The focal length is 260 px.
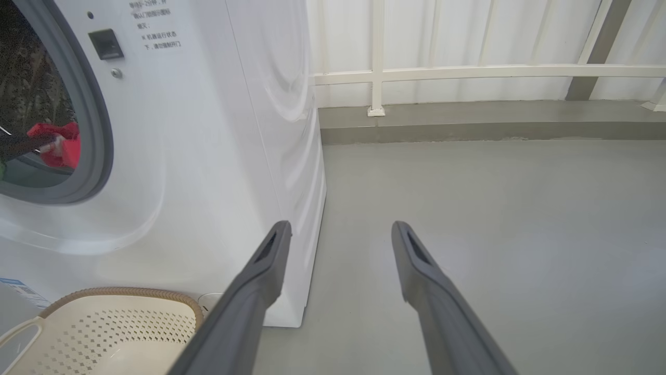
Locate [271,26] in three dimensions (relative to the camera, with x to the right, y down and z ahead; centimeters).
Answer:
(-7.7, -22.7, 31.8)

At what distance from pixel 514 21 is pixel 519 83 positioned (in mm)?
272

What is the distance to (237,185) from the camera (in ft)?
0.855

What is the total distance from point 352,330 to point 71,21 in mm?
537

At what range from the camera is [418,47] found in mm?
1041

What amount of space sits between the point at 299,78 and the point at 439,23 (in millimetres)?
869

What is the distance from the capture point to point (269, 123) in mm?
313

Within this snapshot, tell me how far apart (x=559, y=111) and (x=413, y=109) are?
592 mm

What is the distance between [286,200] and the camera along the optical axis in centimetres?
37.9

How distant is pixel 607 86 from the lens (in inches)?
42.32

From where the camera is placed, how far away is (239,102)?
23.5 centimetres

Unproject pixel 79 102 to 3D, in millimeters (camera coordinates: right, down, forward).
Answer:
(-242, -100, 233)

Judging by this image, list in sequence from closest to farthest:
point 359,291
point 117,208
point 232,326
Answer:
1. point 232,326
2. point 117,208
3. point 359,291

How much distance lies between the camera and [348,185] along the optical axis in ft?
2.810

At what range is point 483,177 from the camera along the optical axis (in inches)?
32.70

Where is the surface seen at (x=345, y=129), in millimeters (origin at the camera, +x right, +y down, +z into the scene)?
(56, -321, 1066)

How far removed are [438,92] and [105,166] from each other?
1.263 meters

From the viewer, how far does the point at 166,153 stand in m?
0.245

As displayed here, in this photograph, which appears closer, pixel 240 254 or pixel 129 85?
pixel 129 85

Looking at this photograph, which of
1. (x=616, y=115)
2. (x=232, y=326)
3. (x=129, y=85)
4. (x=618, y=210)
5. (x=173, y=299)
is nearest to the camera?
(x=232, y=326)

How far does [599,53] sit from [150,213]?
161.9 centimetres

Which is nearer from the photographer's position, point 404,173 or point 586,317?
point 586,317
